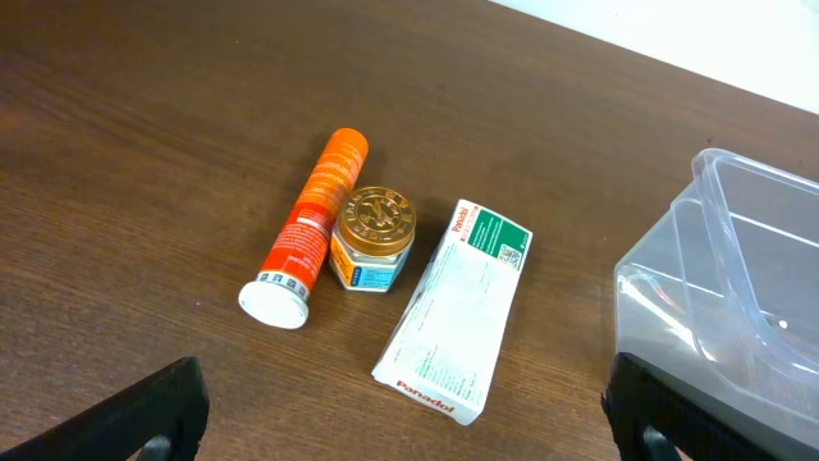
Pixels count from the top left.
Planning a pinch grasp on the gold-capped jar: how wide is it?
Answer: 39 mm.
what depth is the gold-capped jar at
Answer: 204 mm.
Kindly provide the distance between the carton at (439, 357) and the orange bottle at (274, 295).
Answer: 84 mm.
Give your best guess for how wide the carton is.
Answer: 49 mm.
Next: overall length of the gold-capped jar.
Answer: 57 mm.
